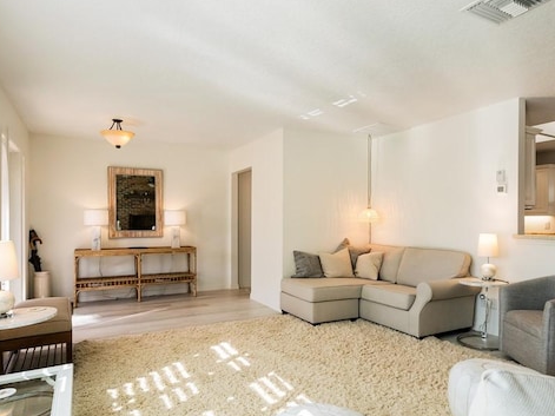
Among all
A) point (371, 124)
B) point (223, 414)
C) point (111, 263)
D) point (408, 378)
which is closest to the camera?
point (223, 414)

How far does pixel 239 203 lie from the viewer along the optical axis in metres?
7.43

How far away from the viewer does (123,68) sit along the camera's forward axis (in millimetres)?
3346

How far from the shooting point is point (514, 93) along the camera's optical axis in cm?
370

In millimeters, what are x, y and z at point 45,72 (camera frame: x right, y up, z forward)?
(-1995, 1164, 3499)

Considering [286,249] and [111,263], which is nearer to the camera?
[286,249]

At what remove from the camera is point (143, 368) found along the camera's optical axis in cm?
318

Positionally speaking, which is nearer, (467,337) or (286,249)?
(467,337)

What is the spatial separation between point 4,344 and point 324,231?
386 cm

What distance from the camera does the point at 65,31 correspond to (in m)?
2.74

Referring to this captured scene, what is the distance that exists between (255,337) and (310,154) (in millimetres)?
2704

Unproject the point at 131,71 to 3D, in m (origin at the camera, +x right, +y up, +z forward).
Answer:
(-1.23, 1.15, 3.39)

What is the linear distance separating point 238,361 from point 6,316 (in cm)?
173

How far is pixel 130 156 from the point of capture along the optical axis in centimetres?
651

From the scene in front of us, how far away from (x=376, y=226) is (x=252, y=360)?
10.5 feet

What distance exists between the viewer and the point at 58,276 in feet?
19.8

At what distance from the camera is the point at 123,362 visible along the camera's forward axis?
3.33 m

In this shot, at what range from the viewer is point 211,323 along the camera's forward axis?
4.58m

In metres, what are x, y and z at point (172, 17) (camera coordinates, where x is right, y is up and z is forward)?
(-0.65, 1.19, 2.50)

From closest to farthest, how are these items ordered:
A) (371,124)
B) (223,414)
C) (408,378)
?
(223,414)
(408,378)
(371,124)

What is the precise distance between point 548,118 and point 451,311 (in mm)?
2615

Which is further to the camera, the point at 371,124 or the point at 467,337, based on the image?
the point at 371,124

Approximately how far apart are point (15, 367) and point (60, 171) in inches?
142
